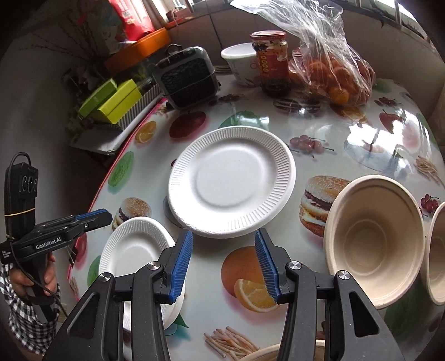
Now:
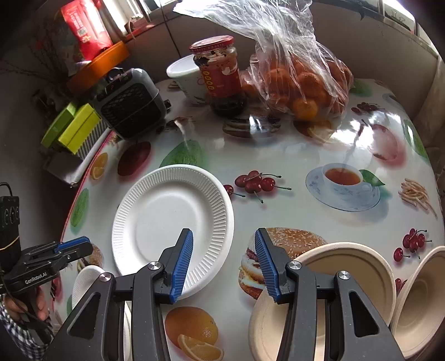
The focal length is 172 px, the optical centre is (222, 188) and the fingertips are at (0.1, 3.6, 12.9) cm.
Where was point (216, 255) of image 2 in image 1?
[280, 196]
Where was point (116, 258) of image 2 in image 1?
[174, 203]
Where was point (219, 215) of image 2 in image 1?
[282, 163]
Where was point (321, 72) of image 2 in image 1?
[351, 67]
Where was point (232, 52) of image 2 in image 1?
[285, 44]
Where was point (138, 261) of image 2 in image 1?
[200, 205]
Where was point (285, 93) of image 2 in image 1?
[324, 81]
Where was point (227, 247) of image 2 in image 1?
[290, 189]
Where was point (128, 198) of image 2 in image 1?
[186, 153]
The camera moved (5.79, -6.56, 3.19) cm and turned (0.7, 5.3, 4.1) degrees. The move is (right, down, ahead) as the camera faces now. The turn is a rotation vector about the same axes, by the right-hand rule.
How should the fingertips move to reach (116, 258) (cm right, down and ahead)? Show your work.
Same point in image 1: (174, 203)
Lens distortion: too large to triangulate
Depth by eye ≈ 18.4 cm
Right of the camera ≈ -14.2 cm
Down from the camera ≈ 9.3 cm
From the fingertips = (right, down, depth) - fingertips = (-14.2, 9.3, 18.4) - (0.1, 3.6, 12.9) = (-14.3, 5.7, 5.5) cm
Would the fingertips close on that exact spot? no
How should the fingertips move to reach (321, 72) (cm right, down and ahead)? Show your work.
Same point in image 1: (351, 67)
Lens distortion: too large to triangulate
Depth by eye ≈ 18.0 cm
Right of the camera ≈ 14.9 cm
Down from the camera ≈ -17.6 cm
From the fingertips = (right, down, depth) - fingertips = (14.9, -17.6, 18.0) - (0.1, 3.6, 12.9) = (14.8, -21.2, 5.1) cm
Would the fingertips close on that exact spot? no
